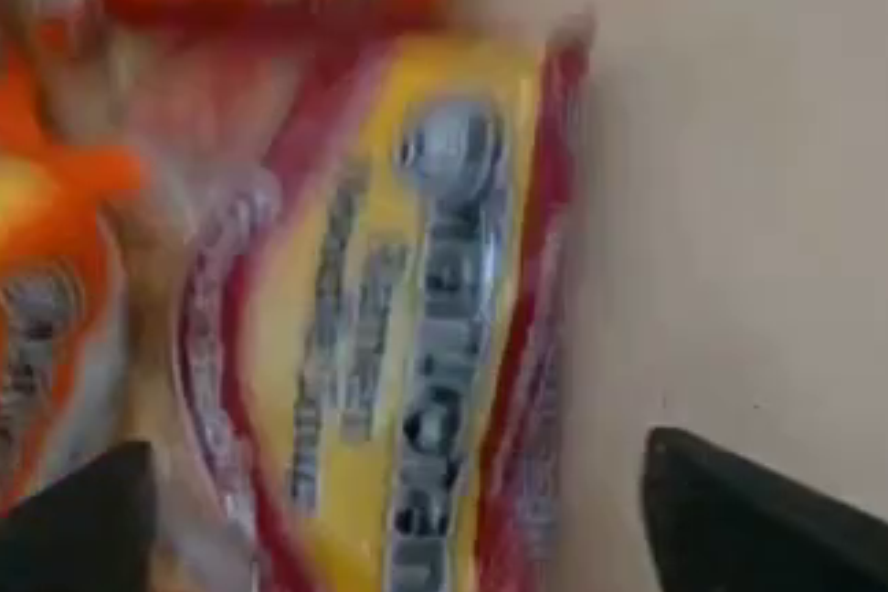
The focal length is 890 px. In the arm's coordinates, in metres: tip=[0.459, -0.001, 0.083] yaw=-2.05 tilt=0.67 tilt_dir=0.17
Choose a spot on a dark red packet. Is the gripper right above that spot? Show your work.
Dark red packet: at (382, 374)
Spot straight below the gripper: (503, 485)
Gap right in the image ≈ -0.019 m
Gap up in the image ≈ 0.019 m
Image right, in the arm's axes = (cos(yaw), sin(yaw)) = (cos(-2.05), sin(-2.05)) = (-0.461, -0.887)
Image up, in the arm's axes = (-sin(yaw), cos(yaw)) = (0.887, -0.461)
Move = gap right × image right + gap up × image up = -0.019 × (-0.461, -0.887) + 0.019 × (0.887, -0.461) = (0.026, 0.008) m
Target = tip + move = (0.459, -0.001) + (0.026, 0.008) = (0.485, 0.007) m
Length of the move = √(0.026² + 0.008²) = 0.027 m
Lined up (within 0.02 m)? 0.027 ≥ 0.02, so no
